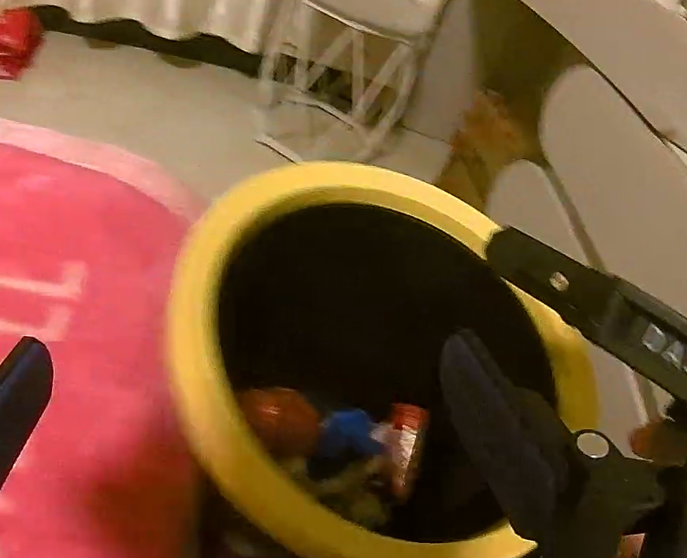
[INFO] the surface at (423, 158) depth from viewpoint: 1428 millimetres.
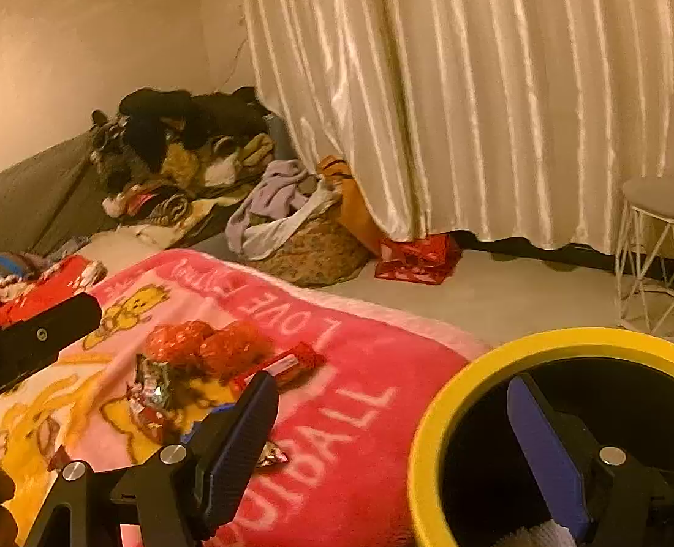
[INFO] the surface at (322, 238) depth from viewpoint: 1542 millimetres.
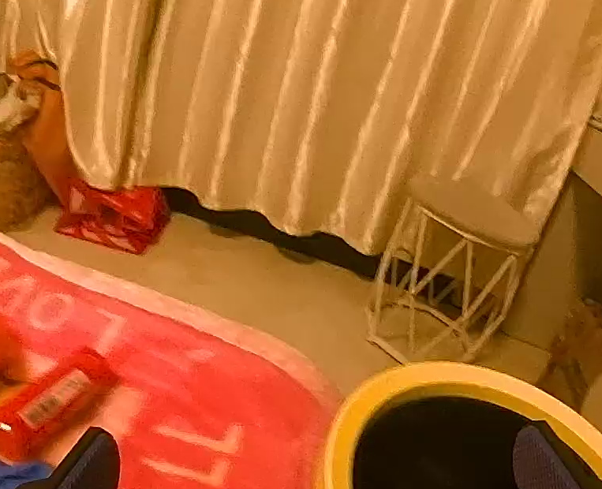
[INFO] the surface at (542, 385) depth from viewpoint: 1193 millimetres.
